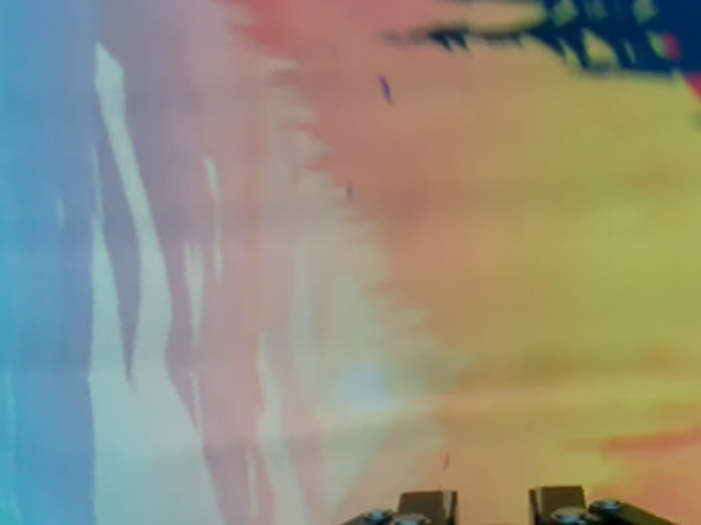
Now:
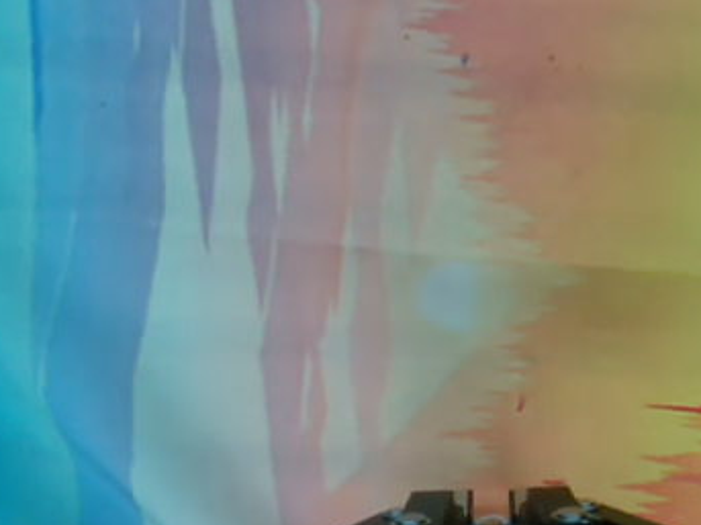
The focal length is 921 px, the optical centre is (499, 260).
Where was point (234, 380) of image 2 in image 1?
[190, 491]
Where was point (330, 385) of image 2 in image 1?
[275, 483]
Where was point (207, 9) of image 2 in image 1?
[118, 182]
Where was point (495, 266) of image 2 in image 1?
[404, 361]
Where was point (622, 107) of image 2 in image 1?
[492, 211]
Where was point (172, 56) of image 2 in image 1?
[94, 225]
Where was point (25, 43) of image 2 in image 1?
out of view
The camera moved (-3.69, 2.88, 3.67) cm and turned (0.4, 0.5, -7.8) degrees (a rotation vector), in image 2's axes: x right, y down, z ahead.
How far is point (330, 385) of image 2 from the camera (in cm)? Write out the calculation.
In image 1: (275, 483)
Lens distortion: small
Without the rotation = (275, 483) rotated by (-0.4, -0.5, 7.8) degrees = (237, 457)
Disparity in x = 237 - 330 = -93 px
Pixels from centre = 237 - 499 = -262 px
Depth = (focal length · move right - pixels from centre · move ahead) / disparity = (921 · (-3.69) - (-262) · 3.67) / (-93) = (-3398.49 - (-961.54)) / (-93) = -2436.95 / (-93) = 26.2 cm
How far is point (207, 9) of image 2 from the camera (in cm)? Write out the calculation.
In image 1: (118, 182)
Lens distortion: small
Without the rotation = (118, 182) rotated by (-0.4, -0.5, 7.8) degrees = (123, 137)
Disparity in y = 137 - 9 = 128 px
Pixels from centre = 137 - 260 = -123 px
Depth = (focal length · move down - pixels from centre · move ahead) / disparity = (921 · 2.88 - (-123) · 3.67) / 128 = (2652.48 - (-451.41)) / 128 = 3103.89 / 128 = 24.2 cm
